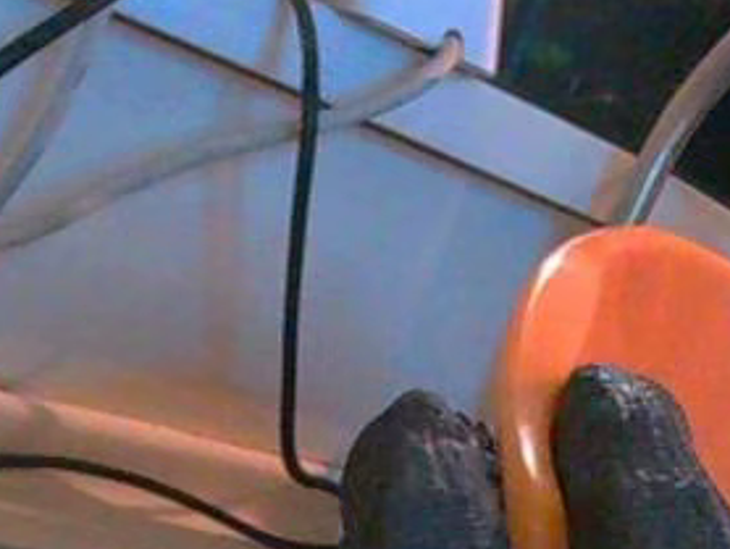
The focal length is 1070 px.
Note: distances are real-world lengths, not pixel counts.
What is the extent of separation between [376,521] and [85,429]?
0.429m

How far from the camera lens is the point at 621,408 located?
0.085 metres

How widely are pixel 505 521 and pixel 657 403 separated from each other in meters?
0.018

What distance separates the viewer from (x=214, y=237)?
1.554 feet

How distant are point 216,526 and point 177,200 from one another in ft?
0.502

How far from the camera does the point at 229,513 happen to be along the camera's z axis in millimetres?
500

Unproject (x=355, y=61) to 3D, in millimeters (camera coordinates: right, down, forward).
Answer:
(-3, -84, 444)

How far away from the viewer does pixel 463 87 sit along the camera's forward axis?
18.74 inches

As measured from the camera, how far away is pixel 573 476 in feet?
0.267

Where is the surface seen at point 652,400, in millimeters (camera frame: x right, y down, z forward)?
(24, 11, 87)

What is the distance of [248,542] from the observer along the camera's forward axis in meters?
0.501

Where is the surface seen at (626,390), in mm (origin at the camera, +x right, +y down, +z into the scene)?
(22, 10, 88)

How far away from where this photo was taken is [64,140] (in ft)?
1.432

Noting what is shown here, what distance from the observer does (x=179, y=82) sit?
1.457 feet

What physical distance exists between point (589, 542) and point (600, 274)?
6.7 centimetres

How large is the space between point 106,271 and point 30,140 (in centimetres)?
6.7

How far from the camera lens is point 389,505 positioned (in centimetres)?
7.4

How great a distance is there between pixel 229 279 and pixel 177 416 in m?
0.070
